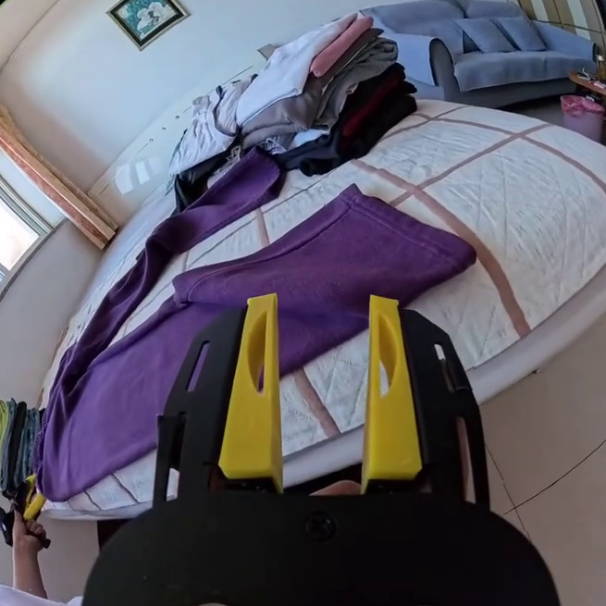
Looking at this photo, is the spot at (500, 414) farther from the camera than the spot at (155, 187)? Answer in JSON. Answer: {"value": false}
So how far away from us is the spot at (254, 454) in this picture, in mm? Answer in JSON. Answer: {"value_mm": 60}
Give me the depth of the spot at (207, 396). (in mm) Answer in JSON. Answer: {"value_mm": 75}
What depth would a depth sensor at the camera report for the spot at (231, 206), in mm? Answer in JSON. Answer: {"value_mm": 465}
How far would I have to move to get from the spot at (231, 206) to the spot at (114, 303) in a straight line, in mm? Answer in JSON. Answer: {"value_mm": 335}
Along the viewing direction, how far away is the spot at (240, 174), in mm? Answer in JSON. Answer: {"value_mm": 486}
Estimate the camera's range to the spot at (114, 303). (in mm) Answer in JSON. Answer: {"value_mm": 498}
